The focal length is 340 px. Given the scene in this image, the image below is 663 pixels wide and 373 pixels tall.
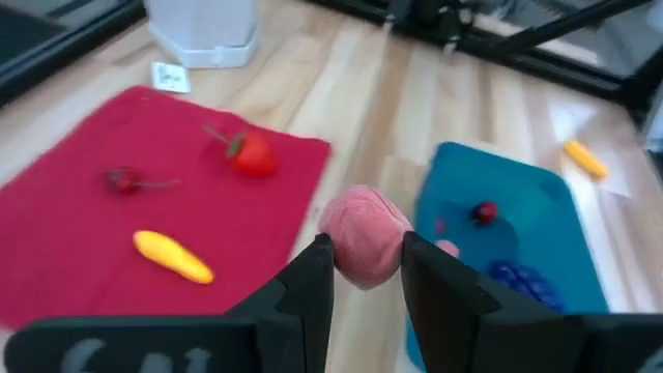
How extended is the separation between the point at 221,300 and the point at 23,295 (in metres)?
0.124

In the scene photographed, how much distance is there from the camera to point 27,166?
278 mm

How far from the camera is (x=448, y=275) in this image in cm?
7.4

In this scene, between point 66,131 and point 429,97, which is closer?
point 66,131

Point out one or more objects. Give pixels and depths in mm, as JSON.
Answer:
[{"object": "tupperware", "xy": [549, 222], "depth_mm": 310}]

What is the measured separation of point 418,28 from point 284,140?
13.85 inches

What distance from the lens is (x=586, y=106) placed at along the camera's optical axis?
546 mm

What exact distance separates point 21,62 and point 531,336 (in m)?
0.469

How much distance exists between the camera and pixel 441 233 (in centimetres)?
32.2

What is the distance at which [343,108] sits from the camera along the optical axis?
41.5 cm

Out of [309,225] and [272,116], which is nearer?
[309,225]

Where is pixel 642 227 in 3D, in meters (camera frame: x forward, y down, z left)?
(0.390, 0.044, -0.362)

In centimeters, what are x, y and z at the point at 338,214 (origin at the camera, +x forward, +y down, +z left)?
(12.8, 1.0, -0.1)

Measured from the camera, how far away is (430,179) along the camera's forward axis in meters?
0.322

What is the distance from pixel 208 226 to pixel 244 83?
205 millimetres

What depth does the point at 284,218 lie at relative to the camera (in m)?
0.297

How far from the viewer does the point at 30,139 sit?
29.7 centimetres

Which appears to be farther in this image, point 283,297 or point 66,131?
point 66,131
